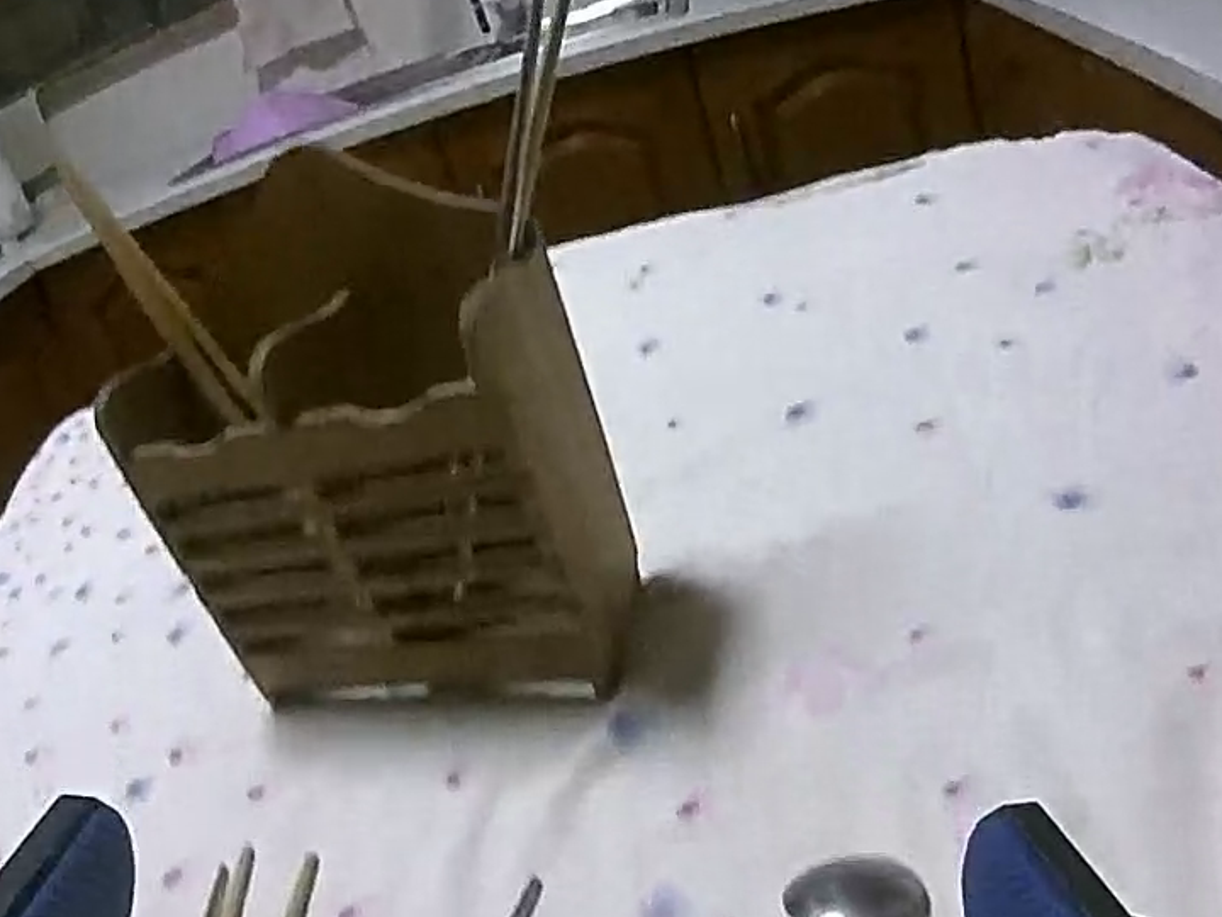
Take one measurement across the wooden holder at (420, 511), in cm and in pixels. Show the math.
True size: about 18.4 cm
Edges: (269, 170), (430, 687)
Size in pixels = sqrt((430 - 269)^2 + (687 - 170)^2) = 541 px
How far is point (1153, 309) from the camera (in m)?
0.407
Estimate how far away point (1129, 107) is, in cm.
67.7
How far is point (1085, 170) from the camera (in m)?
0.533
